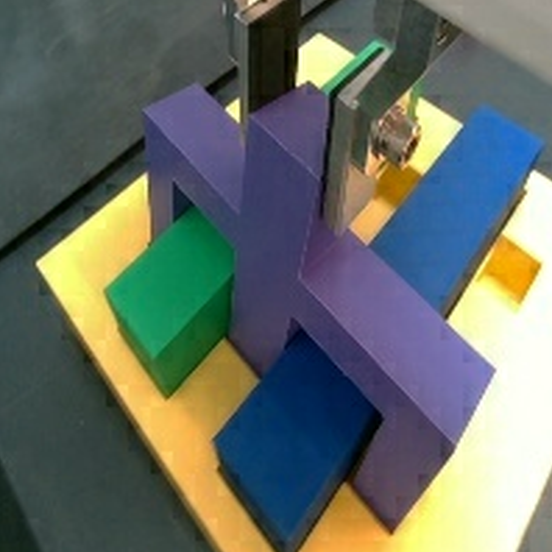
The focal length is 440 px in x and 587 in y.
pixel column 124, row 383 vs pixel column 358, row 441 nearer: pixel column 358, row 441
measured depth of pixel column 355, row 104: 10.8cm
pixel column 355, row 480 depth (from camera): 17.2cm
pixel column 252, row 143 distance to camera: 14.5cm
